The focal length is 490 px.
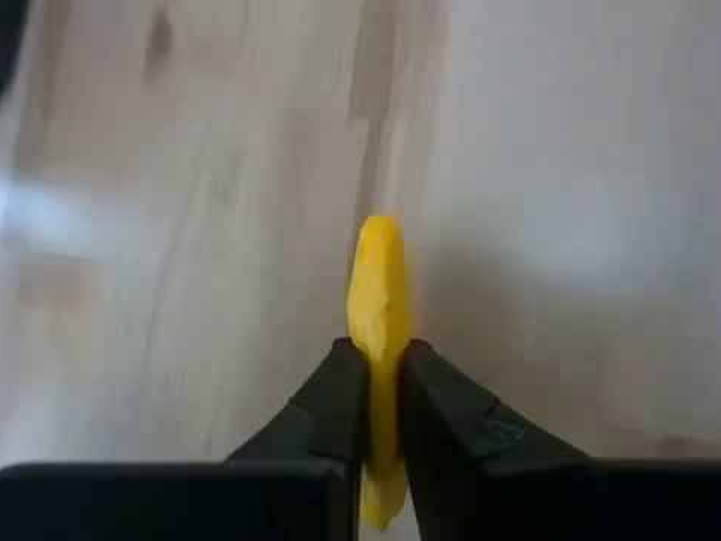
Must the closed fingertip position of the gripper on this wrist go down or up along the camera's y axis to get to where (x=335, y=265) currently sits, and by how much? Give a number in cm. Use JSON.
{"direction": "up", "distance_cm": 2.1}

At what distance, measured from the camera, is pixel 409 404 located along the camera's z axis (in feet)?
0.28

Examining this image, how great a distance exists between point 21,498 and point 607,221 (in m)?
0.11

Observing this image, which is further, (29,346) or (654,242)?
(29,346)

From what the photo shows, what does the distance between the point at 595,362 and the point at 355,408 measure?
0.207ft

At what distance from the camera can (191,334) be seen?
130 mm

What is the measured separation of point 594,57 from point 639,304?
5.6 centimetres

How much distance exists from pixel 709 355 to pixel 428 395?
0.07 meters

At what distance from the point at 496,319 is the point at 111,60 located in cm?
13.3

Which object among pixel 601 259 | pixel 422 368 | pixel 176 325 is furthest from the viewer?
pixel 176 325

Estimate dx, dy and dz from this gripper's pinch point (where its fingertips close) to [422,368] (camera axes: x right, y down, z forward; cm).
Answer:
(0.7, -0.2, -2.1)

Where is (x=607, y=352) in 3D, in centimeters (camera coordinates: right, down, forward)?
(5.4, 1.8, 10.8)

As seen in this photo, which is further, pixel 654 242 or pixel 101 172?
pixel 101 172

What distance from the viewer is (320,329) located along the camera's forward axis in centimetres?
12.2

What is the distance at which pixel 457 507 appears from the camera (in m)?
0.06

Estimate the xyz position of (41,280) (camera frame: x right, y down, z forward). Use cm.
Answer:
(-9.7, 0.3, 14.3)

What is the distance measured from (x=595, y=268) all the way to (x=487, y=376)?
34 millimetres

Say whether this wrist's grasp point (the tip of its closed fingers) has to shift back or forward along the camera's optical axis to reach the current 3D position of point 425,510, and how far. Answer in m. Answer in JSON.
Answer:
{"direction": "back", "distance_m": 0.033}

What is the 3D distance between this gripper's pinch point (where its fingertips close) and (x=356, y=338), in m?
0.01

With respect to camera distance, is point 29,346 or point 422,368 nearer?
point 422,368

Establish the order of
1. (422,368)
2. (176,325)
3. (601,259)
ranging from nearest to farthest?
1. (422,368)
2. (601,259)
3. (176,325)

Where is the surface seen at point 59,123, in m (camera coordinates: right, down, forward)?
(-0.093, -0.045, 0.146)

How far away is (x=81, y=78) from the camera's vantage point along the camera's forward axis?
0.476 ft

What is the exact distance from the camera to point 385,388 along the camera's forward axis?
0.306 ft

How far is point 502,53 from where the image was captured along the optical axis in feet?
0.39

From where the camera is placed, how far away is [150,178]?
0.14 m

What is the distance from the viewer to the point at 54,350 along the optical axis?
0.14 metres
